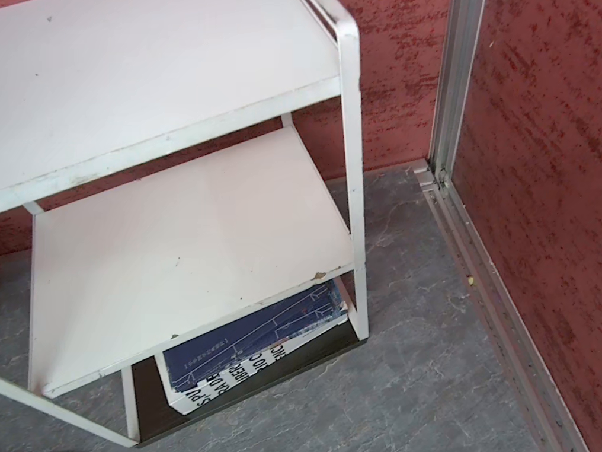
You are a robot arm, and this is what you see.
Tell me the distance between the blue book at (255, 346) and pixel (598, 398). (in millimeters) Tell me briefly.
About 378 mm, straight-line.
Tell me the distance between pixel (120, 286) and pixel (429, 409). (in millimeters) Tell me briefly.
About 347 mm, straight-line.
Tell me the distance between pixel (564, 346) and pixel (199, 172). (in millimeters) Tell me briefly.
About 463 mm, straight-line.
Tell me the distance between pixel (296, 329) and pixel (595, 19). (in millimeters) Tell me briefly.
About 387 mm, straight-line.
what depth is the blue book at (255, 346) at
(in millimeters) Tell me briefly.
It's 437 mm away.
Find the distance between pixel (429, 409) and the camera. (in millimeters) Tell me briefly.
About 431 mm.
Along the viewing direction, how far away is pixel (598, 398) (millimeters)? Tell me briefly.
387 mm from the camera.
